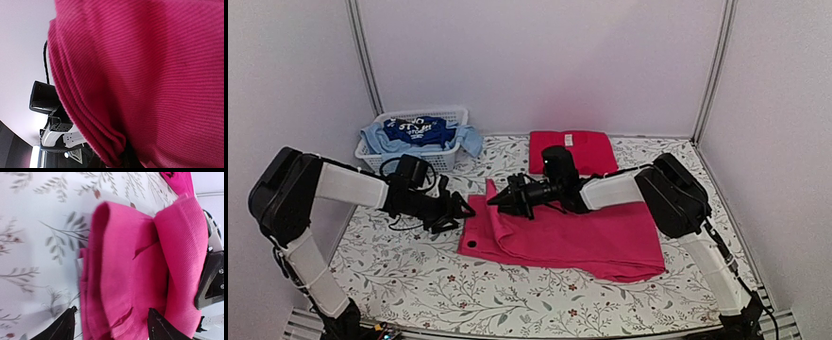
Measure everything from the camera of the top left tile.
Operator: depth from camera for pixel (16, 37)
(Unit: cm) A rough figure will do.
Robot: Roughly 38 centimeters.
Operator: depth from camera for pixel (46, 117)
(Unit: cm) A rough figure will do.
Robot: Roughly 67 centimeters.
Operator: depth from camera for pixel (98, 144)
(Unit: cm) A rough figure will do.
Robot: Roughly 7 centimeters.
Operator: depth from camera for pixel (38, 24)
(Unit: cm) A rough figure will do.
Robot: Roughly 39 centimeters.
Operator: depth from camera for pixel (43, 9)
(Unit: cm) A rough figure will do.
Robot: Roughly 37 centimeters.
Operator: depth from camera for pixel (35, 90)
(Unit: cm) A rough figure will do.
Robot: Roughly 19 centimeters.
